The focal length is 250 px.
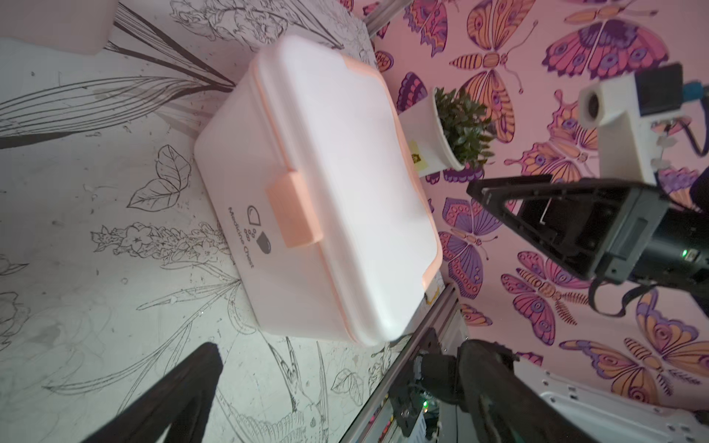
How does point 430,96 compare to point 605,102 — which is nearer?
point 605,102

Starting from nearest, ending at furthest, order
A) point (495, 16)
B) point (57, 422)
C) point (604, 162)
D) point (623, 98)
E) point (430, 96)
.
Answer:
point (57, 422)
point (623, 98)
point (604, 162)
point (430, 96)
point (495, 16)

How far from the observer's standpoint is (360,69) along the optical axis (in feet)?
0.743

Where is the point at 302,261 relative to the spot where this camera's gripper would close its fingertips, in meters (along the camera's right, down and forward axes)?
(-0.030, -0.019, 0.092)

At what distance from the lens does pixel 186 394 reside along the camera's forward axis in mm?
75

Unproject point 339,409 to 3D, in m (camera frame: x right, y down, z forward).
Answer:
(-0.003, 0.224, 0.309)

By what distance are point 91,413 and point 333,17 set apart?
2.228ft

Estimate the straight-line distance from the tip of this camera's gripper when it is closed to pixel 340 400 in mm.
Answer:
275

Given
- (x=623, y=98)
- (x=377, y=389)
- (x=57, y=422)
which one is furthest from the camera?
(x=377, y=389)

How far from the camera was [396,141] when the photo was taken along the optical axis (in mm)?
248

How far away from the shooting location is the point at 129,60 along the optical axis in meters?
0.224

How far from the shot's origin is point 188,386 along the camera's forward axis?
7.6 cm

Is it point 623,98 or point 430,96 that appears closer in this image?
point 623,98

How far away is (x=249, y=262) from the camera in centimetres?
23.2

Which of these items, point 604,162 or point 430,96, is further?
point 430,96

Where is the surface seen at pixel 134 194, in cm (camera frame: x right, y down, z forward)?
(-17.1, -1.7, 20.4)

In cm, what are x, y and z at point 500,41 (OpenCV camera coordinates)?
(35.4, -36.8, 55.4)

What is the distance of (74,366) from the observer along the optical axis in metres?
0.159

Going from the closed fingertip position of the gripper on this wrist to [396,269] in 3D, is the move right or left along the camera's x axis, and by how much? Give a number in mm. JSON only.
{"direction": "right", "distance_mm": 41}

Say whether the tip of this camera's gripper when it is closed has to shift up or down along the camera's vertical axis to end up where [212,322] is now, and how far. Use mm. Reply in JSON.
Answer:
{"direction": "down", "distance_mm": 39}

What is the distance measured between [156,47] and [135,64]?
0.032 metres

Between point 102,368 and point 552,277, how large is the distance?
2.481ft

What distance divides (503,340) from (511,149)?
0.458 metres

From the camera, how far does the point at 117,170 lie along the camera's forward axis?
0.654 ft

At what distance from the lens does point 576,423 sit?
12.81 inches

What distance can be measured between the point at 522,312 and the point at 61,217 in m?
0.807

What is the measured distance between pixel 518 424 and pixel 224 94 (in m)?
0.347
